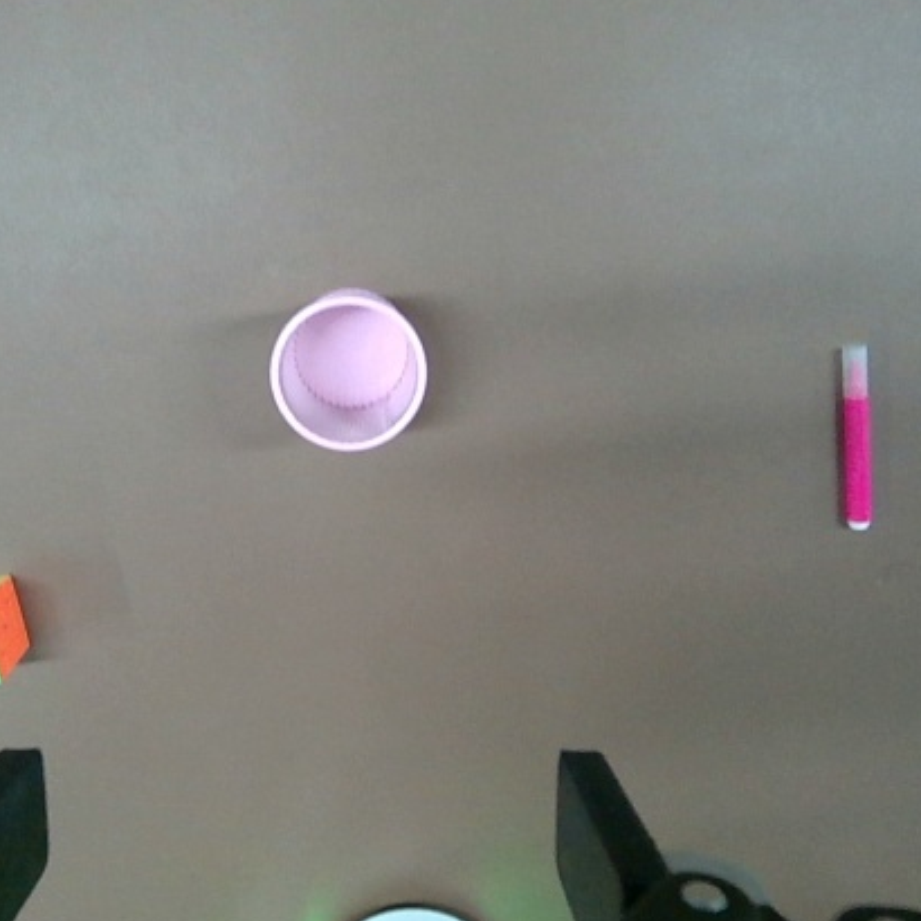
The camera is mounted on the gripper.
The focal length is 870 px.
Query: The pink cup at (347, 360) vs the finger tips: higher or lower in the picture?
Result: Higher.
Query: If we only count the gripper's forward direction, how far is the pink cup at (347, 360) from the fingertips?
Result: 17.1 inches.
